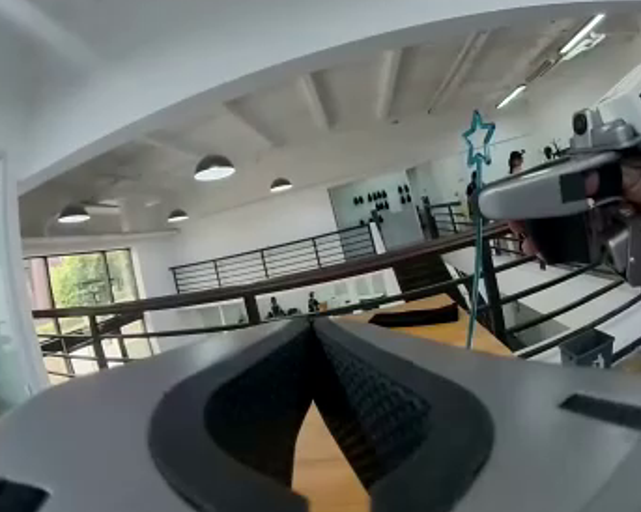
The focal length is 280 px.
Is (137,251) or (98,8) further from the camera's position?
(137,251)

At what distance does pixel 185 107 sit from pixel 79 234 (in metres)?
3.54

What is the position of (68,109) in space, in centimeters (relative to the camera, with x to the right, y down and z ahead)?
(-182.9, -93.0, 140.9)

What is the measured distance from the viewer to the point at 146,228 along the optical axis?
4558 mm

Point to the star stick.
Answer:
(477, 139)

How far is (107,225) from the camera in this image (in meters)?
3.82

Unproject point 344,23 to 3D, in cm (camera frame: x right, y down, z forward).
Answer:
(13.1, -114.4, 108.9)

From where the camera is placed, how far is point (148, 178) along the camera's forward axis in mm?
4689

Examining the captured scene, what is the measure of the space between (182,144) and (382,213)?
4.32 m

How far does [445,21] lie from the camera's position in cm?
102.8

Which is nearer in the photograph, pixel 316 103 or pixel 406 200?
pixel 316 103

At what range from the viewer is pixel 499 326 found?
4.154 feet

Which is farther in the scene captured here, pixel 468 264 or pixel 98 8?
pixel 468 264

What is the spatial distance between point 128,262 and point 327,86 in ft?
16.86

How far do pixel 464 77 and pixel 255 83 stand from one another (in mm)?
4435

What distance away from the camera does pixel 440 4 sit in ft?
3.28

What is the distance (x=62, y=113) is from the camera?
141.8cm

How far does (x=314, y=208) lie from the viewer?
6057 mm
